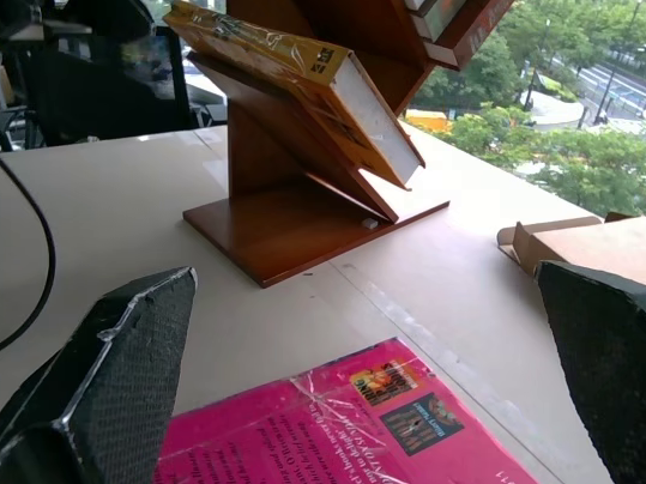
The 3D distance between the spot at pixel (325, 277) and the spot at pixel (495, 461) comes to 22 cm.
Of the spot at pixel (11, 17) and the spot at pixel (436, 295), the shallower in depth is the spot at pixel (11, 17).
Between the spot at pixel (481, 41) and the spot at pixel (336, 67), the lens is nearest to the spot at pixel (336, 67).
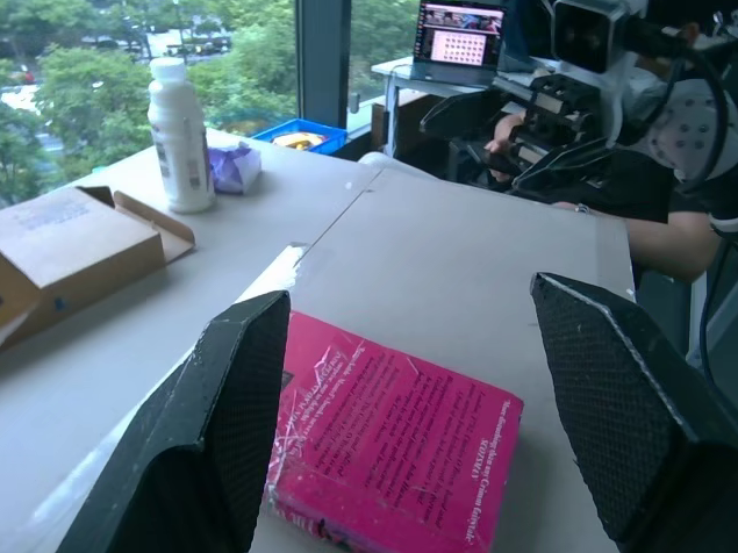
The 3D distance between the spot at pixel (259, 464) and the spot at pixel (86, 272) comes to 41 cm.
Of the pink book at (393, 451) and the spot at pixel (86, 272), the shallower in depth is the pink book at (393, 451).
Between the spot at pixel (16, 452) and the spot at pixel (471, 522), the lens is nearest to the spot at pixel (471, 522).
